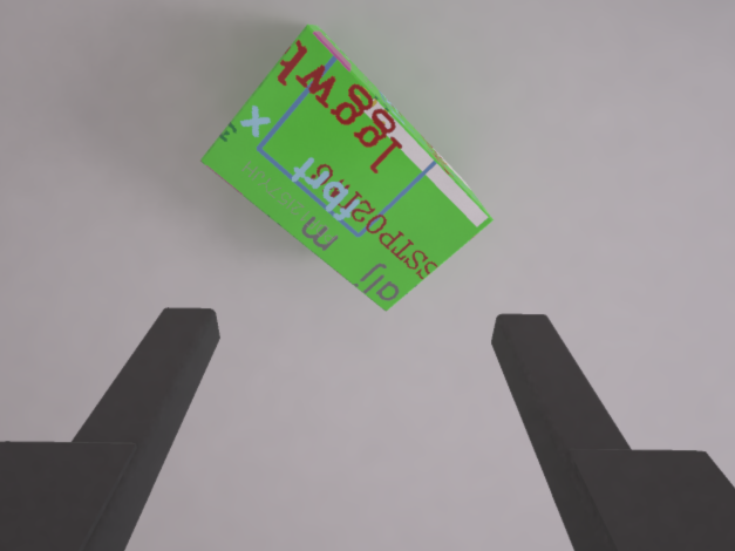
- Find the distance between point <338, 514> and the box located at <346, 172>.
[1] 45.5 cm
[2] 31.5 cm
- [2]
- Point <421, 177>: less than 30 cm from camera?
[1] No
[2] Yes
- [2]
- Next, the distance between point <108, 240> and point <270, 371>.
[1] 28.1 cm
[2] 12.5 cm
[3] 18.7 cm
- [2]
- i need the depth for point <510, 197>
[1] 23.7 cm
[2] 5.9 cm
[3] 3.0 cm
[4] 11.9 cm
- [1]
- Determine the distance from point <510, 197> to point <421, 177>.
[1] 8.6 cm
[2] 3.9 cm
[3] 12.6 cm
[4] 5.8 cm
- [1]
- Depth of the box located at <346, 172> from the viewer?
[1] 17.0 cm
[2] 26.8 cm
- [1]
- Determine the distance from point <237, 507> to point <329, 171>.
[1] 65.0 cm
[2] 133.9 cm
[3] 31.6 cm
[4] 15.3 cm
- [3]
